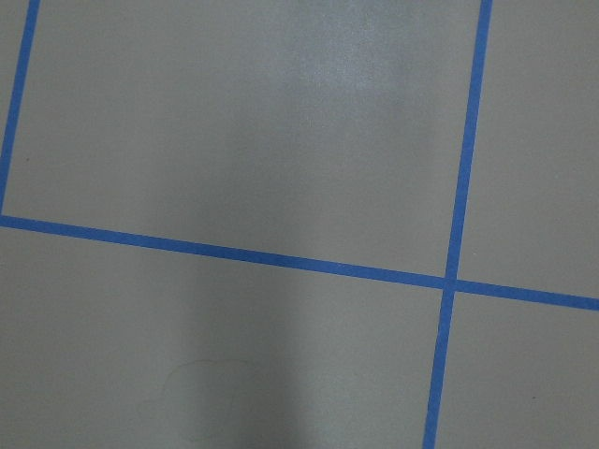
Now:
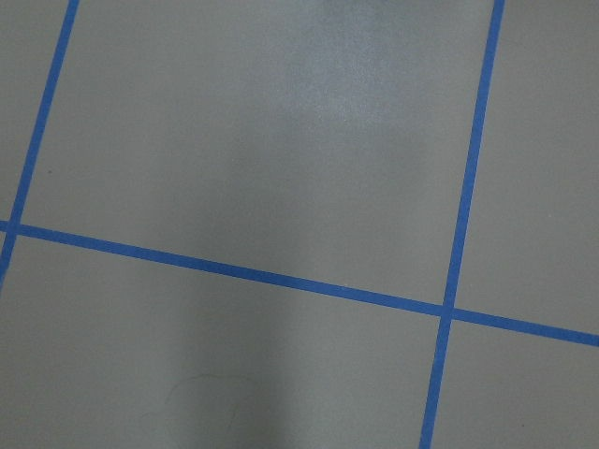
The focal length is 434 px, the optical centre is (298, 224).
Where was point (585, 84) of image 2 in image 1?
[591, 32]
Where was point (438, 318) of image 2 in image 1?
[440, 291]
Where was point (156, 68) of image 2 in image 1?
[130, 43]
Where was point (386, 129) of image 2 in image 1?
[377, 94]
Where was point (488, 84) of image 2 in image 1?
[485, 38]
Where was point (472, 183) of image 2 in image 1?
[471, 147]
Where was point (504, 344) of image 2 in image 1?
[510, 314]
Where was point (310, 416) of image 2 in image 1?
[311, 397]
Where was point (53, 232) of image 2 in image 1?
[36, 223]
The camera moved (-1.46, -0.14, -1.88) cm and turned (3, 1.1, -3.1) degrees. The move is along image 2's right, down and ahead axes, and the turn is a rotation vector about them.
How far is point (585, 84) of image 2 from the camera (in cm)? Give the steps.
Same point in image 1: (591, 32)
Lens distortion: small
With the camera's turn undone = (591, 32) rotated by (-3, -1.1, 3.1) degrees = (582, 76)
Parallax in y = 76 − 84 = -8 px, too small to triangulate
Depth by eye ≈ 41.2 cm
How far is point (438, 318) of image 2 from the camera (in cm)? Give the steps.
Same point in image 1: (440, 291)
Lens distortion: small
With the camera's turn undone = (440, 291) rotated by (-3, -1.1, 3.1) degrees = (428, 321)
Parallax in x = 428 − 438 = -10 px
Pixels from centre = 428 − 298 = 130 px
Depth = (focal length × move right − pixels from centre × move ahead) ÷ parallax = (434 × (-1.46) − 130 × (-1.88)) ÷ (-10) = (-633.64 − (-244.4)) ÷ (-10) = -389.24 ÷ (-10) = 38.9 cm
